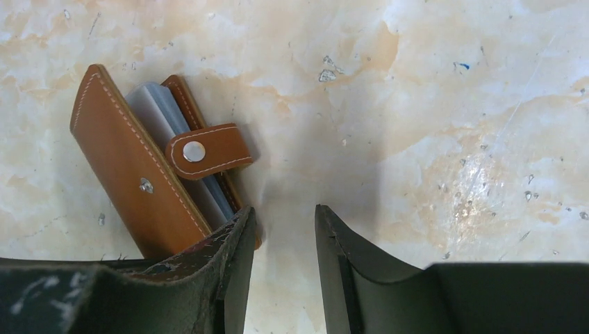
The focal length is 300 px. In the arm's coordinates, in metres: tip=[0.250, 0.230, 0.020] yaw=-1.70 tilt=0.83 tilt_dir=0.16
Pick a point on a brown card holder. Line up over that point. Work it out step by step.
Brown card holder: pixel (137, 172)
Spot straight below the gripper: (291, 207)
Offset right in the image ≈ -0.061 m
Offset up in the image ≈ 0.020 m
Image right, in the arm's axes = (cos(yaw), sin(yaw)) = (cos(-1.70), sin(-1.70)) = (-0.129, -0.992)
Image up, in the arm's axes = (-sin(yaw), cos(yaw)) = (0.992, -0.129)
Move = offset right × image right + offset up × image up = -0.061 × (-0.129, -0.992) + 0.020 × (0.992, -0.129) = (0.028, 0.058) m
Target = tip + move = (0.250, 0.230) + (0.028, 0.058) = (0.278, 0.288) m
Distance to move = √(0.028² + 0.058²) = 0.064 m
Lined up before moving (within 0.02 m)? 0.064 ≥ 0.02, so no
